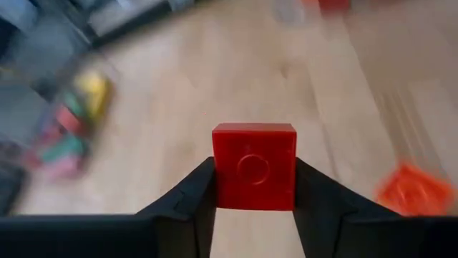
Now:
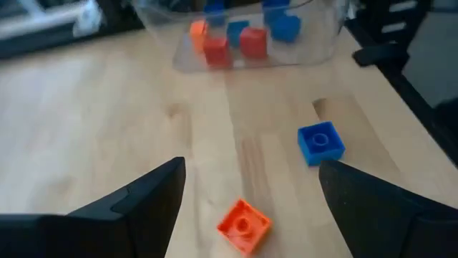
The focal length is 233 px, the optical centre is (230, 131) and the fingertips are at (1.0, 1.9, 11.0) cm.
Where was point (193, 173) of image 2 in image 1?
[322, 132]
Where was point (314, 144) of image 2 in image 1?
out of view
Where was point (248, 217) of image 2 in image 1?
[417, 188]
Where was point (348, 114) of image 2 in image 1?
out of view
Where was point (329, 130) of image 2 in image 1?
out of view
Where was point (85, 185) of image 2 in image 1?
[207, 144]
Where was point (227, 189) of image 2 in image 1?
[371, 150]
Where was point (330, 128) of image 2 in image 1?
out of view
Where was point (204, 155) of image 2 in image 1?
[333, 112]
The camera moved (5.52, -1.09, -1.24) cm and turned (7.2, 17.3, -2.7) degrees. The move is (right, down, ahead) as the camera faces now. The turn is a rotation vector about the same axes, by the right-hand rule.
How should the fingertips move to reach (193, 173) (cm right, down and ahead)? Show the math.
Match in image 1: (322, 132)
Lens distortion: small
With the camera's turn undone = (322, 132) rotated by (-7.2, -17.3, 2.7) degrees = (247, 163)
Disparity in x = 247 − 193 = 54 px
Pixels from centre = 247 − 230 = 17 px
Depth = (focal length × move right − pixels from centre × move ahead) / disparity = (233 × 5.52 − 17 × (-1.24)) / 54 = (1286.16 − (-21.08)) / 54 = 1307.24 / 54 = 24.2 cm
Right of the camera = (x − centre x) × depth / focal length = (193 − 230) × 24.2 / 233 = -3.8 cm
Down from the camera = (y − centre y) × depth / focal length = (173 − 131) × 24.2 / 233 = 4.4 cm
From the fingertips = (right, down, depth) − fingertips = (-3.8, 4.4, 24.2) − (1.0, 1.9, 11.0) = (-4.8, 2.5, 13.2) cm
If I closed now, would that point be between the fingertips? no
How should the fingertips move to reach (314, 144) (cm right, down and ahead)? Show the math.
Match in image 1: out of view, so can't triangulate
Depth ≈ 20.9 cm
Right of the camera = (x − centre x) × depth / focal length = (314 − 230) × 20.9 / 233 = 7.5 cm
Down from the camera = (y − centre y) × depth / focal length = (144 − 131) × 20.9 / 233 = 1.2 cm
From the fingertips = (right, down, depth) − fingertips = (7.5, 1.2, 20.9) − (1.0, 1.9, 11.0) = (6.5, -0.7, 9.9) cm
If I closed now, would that point be between the fingertips? no
